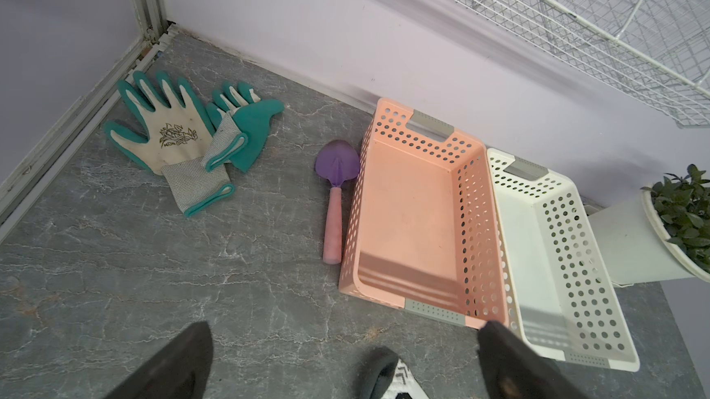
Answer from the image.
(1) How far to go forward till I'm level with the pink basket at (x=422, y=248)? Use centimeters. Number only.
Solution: 28.8
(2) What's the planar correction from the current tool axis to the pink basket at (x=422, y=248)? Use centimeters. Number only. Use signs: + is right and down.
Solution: +13.3, +20.0
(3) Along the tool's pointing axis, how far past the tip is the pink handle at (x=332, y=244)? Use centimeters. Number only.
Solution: 23.8
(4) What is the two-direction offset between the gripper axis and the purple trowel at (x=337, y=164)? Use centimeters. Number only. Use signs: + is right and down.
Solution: -0.2, +8.5
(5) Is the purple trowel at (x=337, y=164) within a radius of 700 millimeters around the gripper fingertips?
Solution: Yes
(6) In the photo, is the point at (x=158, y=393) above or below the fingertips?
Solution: Below
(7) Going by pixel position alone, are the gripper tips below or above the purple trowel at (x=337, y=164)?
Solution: Below
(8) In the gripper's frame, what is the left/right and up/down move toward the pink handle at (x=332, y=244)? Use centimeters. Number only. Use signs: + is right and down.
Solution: -1.0, +15.3
